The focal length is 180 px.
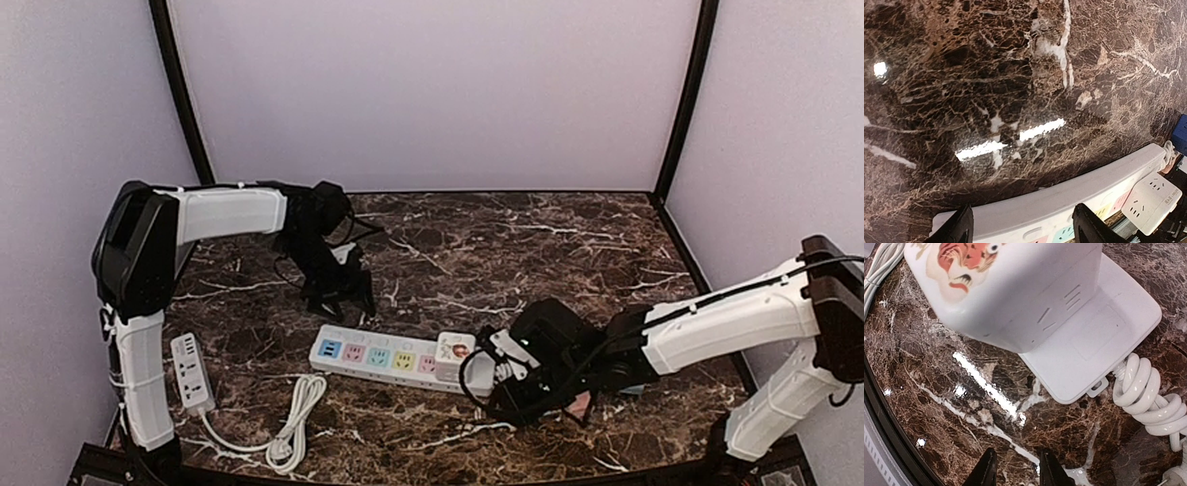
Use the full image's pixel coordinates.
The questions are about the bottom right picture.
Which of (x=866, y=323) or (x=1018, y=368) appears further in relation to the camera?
(x=866, y=323)

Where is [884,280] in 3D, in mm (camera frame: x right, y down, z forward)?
(-213, -127, 192)

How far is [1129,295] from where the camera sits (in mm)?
79

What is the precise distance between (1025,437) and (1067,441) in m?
0.03

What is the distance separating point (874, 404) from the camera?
0.598ft

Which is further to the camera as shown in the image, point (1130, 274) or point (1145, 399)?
point (1130, 274)

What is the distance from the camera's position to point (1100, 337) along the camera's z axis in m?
0.08

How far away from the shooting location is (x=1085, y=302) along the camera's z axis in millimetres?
83

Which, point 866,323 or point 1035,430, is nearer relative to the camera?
point 1035,430

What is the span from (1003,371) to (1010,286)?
9.5 cm

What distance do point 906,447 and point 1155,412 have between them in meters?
0.23

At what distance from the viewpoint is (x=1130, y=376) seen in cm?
8.2

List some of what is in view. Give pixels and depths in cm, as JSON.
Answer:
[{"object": "boxy white plug", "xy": [1007, 285], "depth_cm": 3.7}]

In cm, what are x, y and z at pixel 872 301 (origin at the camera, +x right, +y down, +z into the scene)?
(-24.3, -10.1, 20.0)

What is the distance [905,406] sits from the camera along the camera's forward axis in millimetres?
161

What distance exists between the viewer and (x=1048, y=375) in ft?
0.30

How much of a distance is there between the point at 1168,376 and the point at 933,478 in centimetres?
23.3

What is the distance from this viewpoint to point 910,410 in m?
0.16
